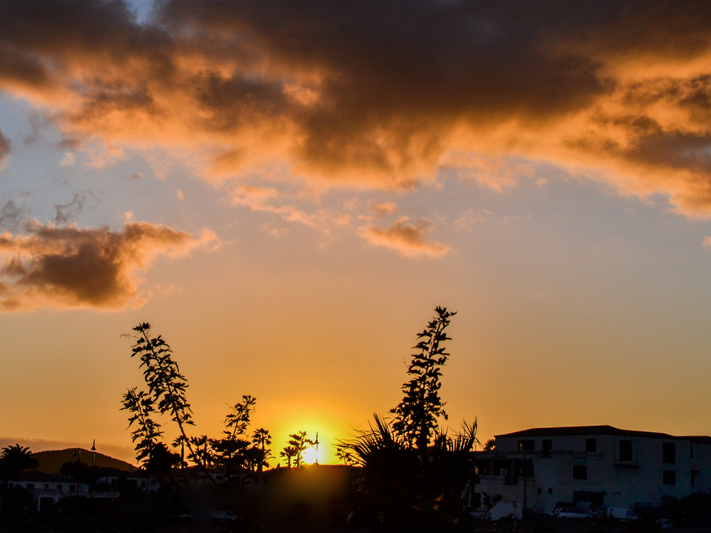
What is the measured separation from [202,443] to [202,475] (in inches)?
26.9

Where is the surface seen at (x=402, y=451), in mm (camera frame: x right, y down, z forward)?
(647, 2568, 12174)

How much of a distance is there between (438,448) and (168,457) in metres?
3.77

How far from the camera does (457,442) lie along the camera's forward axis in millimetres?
12564

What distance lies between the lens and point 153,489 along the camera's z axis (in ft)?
50.9

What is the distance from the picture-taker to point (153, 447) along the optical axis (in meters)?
11.7

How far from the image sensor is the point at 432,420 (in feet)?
39.5

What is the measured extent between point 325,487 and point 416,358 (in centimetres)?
338

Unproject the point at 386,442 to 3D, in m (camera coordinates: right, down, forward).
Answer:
(0.42, 2.46, 12.25)

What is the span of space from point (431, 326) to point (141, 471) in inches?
177

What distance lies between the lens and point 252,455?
13.0 metres

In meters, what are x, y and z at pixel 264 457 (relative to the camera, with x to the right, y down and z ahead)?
(-1.39, 2.92, 13.30)

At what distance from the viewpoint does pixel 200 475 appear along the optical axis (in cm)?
1284

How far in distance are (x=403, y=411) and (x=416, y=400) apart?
9.6 inches

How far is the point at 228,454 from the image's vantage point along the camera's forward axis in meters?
12.5

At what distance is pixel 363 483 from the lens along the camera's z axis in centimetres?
1245

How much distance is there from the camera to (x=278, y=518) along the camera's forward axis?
13349 mm

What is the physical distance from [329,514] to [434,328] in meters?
4.03

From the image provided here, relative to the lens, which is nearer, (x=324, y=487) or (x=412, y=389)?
(x=412, y=389)
